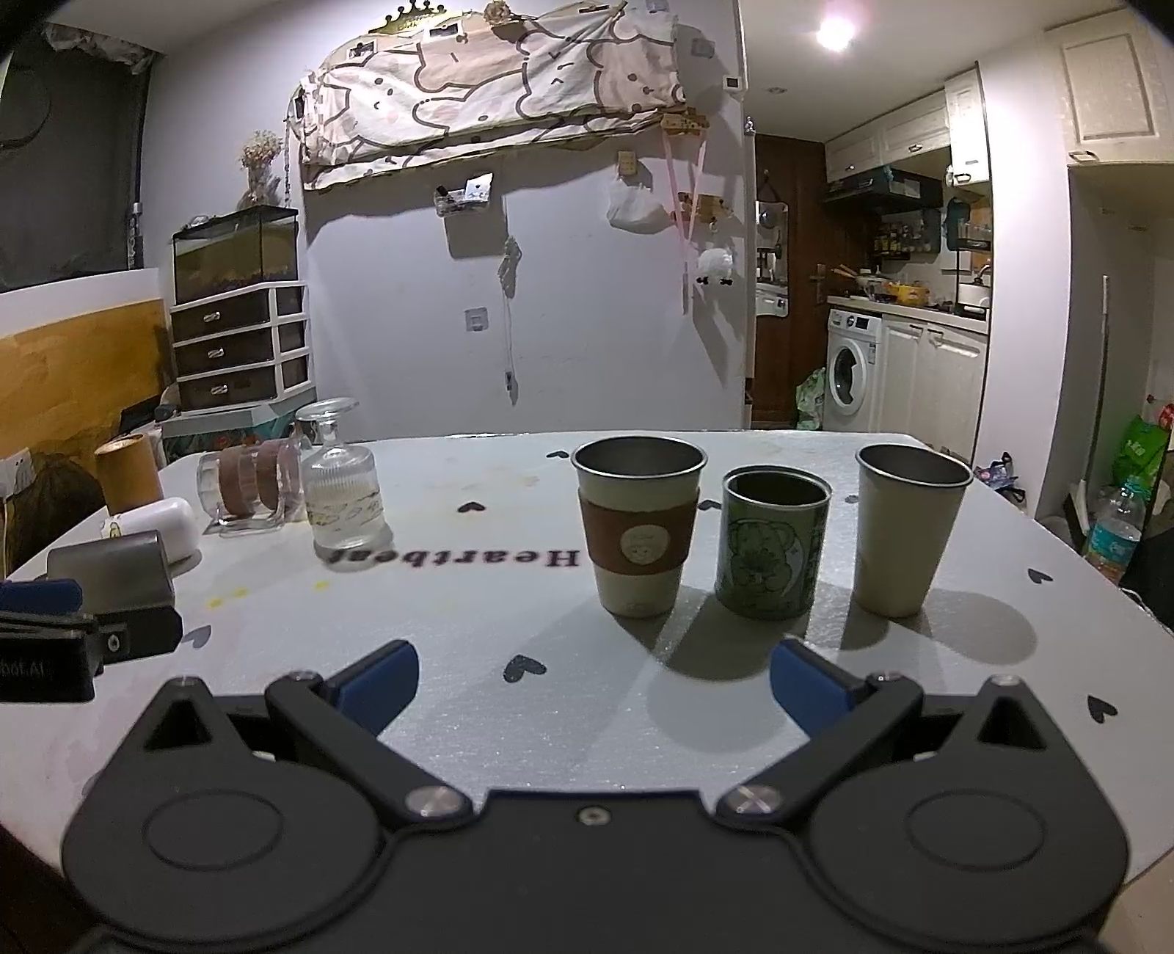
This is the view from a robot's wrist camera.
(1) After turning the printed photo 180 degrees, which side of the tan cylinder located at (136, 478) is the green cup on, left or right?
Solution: Left
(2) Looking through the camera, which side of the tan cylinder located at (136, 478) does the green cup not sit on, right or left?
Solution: Left
